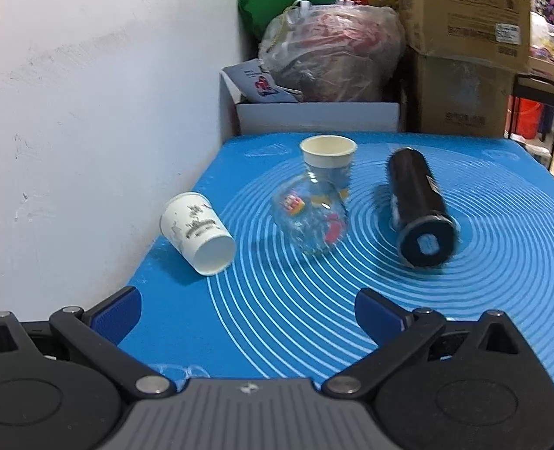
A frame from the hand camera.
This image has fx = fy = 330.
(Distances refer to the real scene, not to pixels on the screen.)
Going straight from the point at x=318, y=263 to the point at x=387, y=204 covers 15.2 cm.
Seen from the camera, the point at x=387, y=204 lies at a depth of 42.8 cm.
Measured point to point, the point at x=41, y=71 and the point at x=136, y=107 are 16.5 cm apart.
In the real scene, the point at x=53, y=187 and the point at x=89, y=289 are separated by 11.7 cm, point to point.
The point at x=89, y=289 sits 29.9 cm from the camera.
Of the point at x=318, y=263 and the point at x=53, y=187, the one sitting further away is the point at x=318, y=263.
The front-to-back separation from the point at x=41, y=71 back to the point at x=419, y=18 is 30.2 cm.
